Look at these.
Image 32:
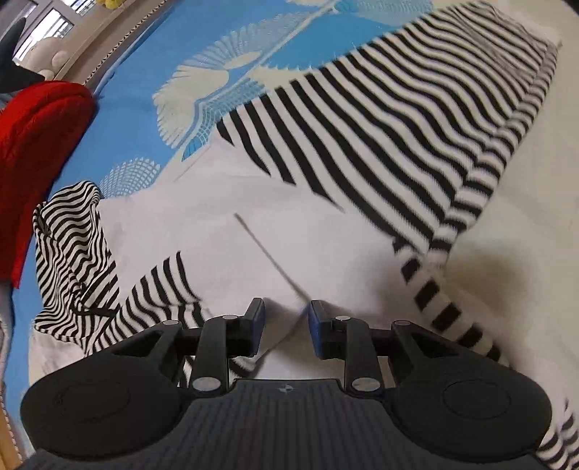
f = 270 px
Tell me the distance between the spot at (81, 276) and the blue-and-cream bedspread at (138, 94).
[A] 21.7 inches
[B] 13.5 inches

B

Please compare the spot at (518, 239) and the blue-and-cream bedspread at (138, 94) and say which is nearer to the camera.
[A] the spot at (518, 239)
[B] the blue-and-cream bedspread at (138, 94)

A

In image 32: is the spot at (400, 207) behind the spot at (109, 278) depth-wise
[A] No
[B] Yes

A

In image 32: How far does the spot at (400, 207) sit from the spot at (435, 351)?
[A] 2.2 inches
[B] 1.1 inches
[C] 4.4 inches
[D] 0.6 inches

C

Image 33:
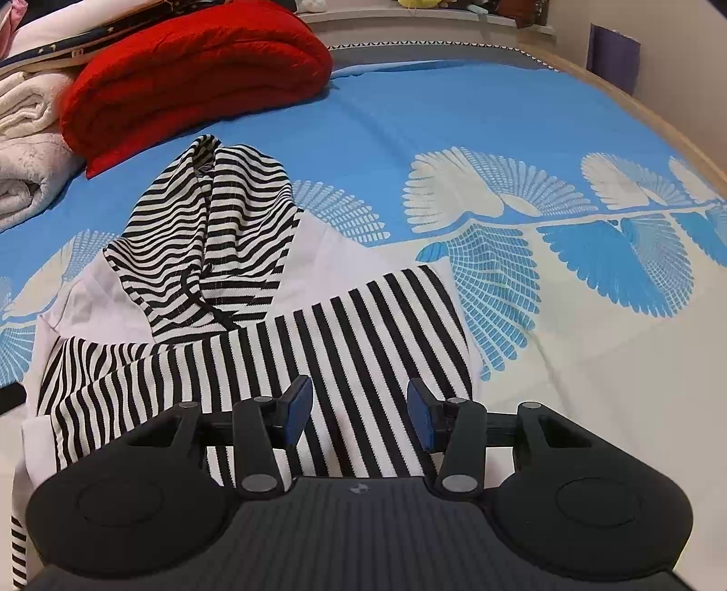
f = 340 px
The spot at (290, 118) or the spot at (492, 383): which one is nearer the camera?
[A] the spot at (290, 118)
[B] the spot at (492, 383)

B

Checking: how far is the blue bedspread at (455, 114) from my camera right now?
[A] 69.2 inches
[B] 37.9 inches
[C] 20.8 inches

C

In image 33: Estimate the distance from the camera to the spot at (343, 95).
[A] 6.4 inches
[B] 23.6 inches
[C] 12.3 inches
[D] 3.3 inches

B

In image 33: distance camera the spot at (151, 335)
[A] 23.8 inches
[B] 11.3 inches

B

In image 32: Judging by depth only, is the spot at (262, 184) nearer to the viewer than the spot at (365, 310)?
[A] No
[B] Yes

A

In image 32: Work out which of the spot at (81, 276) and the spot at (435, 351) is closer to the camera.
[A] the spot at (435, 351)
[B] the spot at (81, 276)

A

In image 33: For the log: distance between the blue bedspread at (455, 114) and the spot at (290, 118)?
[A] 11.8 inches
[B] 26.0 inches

A

